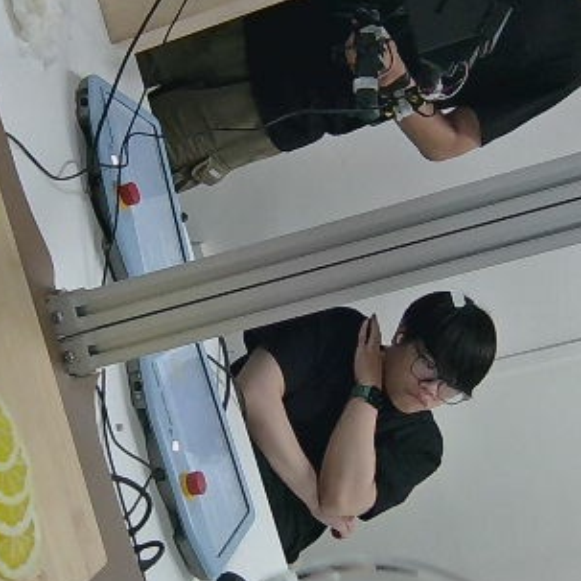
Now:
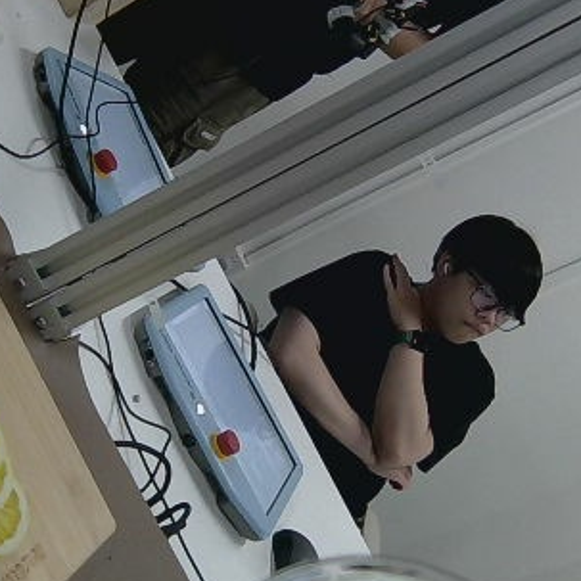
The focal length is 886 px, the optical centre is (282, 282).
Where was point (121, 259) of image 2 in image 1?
[158, 315]
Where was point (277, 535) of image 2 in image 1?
[221, 577]
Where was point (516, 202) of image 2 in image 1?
[487, 284]
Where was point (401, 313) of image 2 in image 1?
[363, 369]
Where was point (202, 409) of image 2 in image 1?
[177, 446]
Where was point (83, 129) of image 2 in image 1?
[114, 159]
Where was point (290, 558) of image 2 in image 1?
out of view
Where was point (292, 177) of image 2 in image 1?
[332, 274]
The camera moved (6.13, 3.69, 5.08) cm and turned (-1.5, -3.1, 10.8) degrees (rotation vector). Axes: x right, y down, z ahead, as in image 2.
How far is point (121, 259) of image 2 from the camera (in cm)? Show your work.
In image 1: (158, 315)
Lens distortion: small
Without the rotation = (158, 315) rotated by (1.5, 3.1, -10.8) degrees = (213, 310)
Parallax in x = 213 - 121 = 92 px
Pixels from centre = 213 - 282 = -69 px
Depth = (focal length * move right - pixels from centre * move ahead) / parallax = (886 * 6.13 - (-69) * 5.08) / 92 = (5431.18 - (-350.52)) / 92 = 5781.7 / 92 = 62.8 cm
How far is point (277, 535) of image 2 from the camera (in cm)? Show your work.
In image 1: (221, 577)
Lens distortion: small
Without the rotation = (221, 577) rotated by (1.5, 3.1, -10.8) degrees = (323, 553)
Parallax in x = 323 - 277 = 46 px
Pixels from centre = 323 - 282 = 41 px
Depth = (focal length * move right - pixels from centre * move ahead) / parallax = (886 * 6.13 - 41 * 5.08) / 46 = (5431.18 - 208.28) / 46 = 5222.9 / 46 = 113.5 cm
